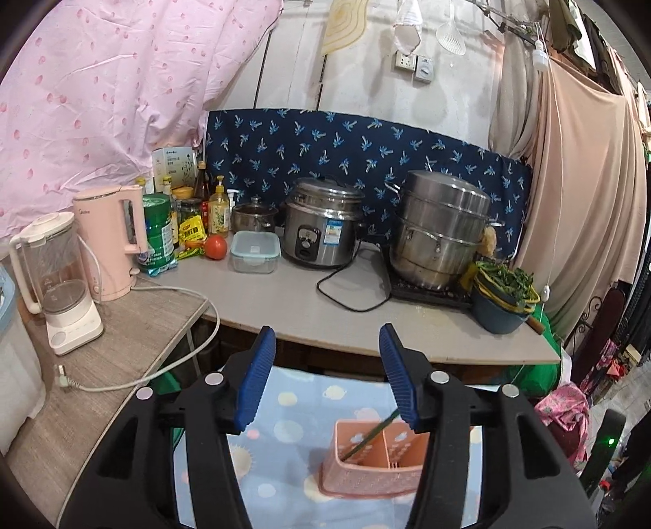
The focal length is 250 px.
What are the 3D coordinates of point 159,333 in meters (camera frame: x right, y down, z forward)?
(-0.316, 0.132, 0.385)

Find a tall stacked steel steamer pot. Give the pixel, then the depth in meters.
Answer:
[441, 227], 0.611 meters

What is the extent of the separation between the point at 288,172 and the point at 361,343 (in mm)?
743

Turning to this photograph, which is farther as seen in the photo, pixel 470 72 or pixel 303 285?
pixel 470 72

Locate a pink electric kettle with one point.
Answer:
(110, 243)

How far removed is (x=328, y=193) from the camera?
70.2 cm

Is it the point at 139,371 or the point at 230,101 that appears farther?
the point at 230,101

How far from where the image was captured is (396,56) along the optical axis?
0.779m

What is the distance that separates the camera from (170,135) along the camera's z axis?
0.722m

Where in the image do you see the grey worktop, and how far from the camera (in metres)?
[284,300], 0.617 metres

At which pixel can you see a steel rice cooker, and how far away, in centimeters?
(321,222), 71.9 centimeters

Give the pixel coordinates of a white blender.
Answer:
(57, 280)

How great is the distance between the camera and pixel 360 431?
0.801 ft

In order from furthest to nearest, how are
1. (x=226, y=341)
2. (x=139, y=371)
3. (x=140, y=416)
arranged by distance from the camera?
1. (x=226, y=341)
2. (x=139, y=371)
3. (x=140, y=416)

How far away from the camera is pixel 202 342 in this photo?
63.3 cm

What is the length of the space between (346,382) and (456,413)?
447 mm

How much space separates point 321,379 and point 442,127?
108.4 cm

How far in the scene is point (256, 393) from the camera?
8.2 centimetres

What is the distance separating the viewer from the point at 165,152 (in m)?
0.723

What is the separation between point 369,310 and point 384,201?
1.714 feet

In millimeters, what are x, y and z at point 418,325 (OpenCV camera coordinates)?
(241, 161, 612)

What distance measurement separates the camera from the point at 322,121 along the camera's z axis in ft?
2.794
